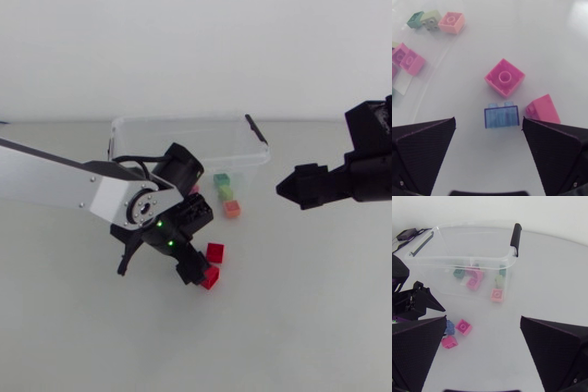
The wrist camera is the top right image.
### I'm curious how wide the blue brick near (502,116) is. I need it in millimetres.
Close to 19mm.

